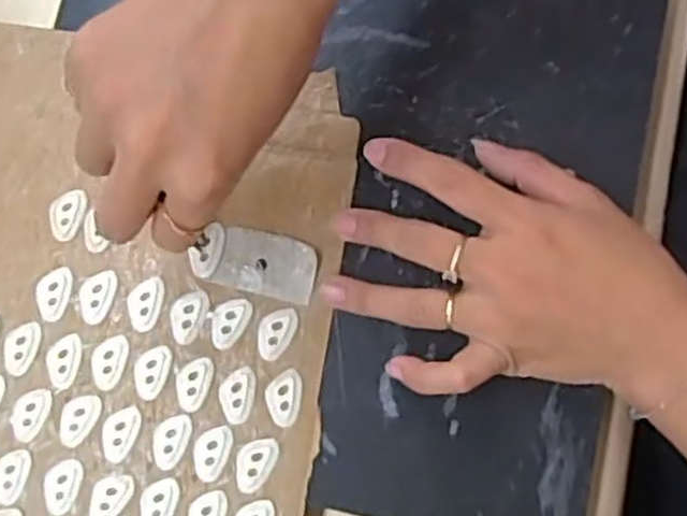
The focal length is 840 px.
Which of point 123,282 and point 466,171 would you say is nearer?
point 466,171

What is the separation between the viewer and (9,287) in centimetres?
40.1

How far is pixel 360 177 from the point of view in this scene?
0.407 m

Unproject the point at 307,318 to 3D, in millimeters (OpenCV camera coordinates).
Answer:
(-17, 29, 394)

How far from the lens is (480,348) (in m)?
0.367

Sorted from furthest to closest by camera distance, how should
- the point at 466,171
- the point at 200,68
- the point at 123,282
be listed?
1. the point at 123,282
2. the point at 466,171
3. the point at 200,68

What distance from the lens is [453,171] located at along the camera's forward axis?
36.1cm

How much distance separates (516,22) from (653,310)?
0.161 metres

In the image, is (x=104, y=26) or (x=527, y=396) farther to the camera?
(x=527, y=396)

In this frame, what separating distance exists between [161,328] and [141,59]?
0.482 feet

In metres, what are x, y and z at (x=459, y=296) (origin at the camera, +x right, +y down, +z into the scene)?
(0.051, 0.017, 0.368)

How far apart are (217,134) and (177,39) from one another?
35 mm

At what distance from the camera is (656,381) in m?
0.352

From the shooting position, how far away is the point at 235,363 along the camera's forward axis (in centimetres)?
39.1

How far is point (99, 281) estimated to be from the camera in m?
0.397

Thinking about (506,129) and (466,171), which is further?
(506,129)

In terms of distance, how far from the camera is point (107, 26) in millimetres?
293

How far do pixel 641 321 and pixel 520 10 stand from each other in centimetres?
16.9

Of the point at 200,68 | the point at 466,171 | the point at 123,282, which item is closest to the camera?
the point at 200,68

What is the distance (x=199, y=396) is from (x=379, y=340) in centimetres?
8.8

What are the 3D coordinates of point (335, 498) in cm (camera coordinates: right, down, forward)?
(-0.4, 10.9, 38.1)

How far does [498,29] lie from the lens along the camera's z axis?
419mm

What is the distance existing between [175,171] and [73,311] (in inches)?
5.29
